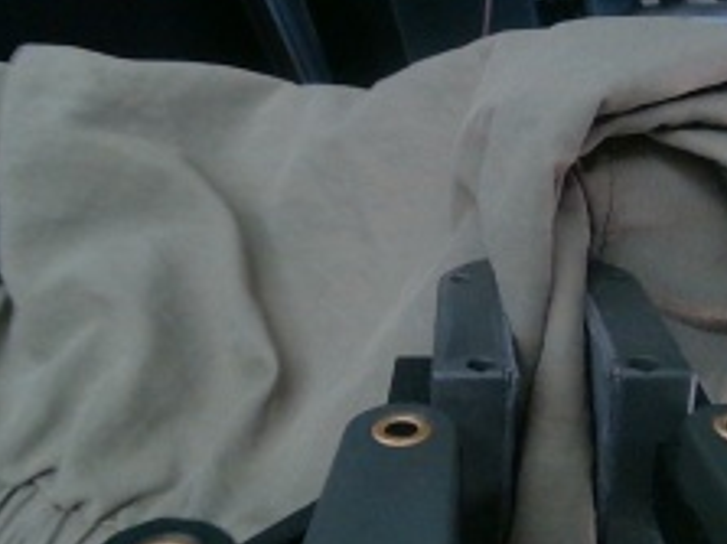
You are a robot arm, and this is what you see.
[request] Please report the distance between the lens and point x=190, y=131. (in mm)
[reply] 188
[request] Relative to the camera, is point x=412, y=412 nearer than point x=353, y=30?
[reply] Yes
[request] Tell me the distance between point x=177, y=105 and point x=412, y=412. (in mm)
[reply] 137
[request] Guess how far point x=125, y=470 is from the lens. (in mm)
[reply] 143
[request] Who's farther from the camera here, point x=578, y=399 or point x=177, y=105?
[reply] point x=177, y=105
